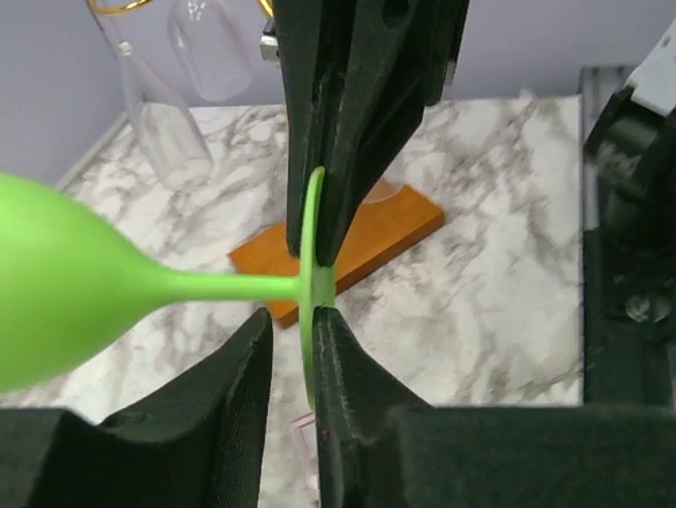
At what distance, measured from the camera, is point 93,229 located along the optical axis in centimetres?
16.2

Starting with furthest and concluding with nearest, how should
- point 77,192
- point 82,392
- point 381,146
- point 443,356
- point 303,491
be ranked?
point 77,192 > point 82,392 > point 443,356 > point 303,491 > point 381,146

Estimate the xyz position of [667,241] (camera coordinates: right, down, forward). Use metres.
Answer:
(0.289, -0.011, 0.470)

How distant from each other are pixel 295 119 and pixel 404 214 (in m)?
0.414

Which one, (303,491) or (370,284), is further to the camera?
(370,284)

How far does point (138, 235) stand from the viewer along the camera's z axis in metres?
0.670

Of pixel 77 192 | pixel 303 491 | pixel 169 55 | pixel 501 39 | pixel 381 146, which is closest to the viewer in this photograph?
pixel 381 146

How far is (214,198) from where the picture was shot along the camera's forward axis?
690mm

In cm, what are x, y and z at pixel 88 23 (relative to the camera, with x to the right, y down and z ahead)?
(-41.1, -37.9, 84.6)

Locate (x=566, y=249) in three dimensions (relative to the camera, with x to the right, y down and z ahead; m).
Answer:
(0.221, -0.004, 0.519)

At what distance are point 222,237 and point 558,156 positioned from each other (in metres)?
0.403

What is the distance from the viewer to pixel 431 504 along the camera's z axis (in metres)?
0.035

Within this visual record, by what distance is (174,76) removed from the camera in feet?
2.989

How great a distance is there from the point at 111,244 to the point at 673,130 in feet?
1.289

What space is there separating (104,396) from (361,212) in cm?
32.4

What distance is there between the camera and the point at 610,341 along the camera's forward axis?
1.454ft

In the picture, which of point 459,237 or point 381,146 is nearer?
point 381,146

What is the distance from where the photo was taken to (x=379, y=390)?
87mm

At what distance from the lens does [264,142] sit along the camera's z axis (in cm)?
76.1

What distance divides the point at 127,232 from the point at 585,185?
55.3cm

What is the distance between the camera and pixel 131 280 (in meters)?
0.161

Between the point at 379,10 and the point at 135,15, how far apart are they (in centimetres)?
83.6

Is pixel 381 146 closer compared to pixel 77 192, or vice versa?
pixel 381 146
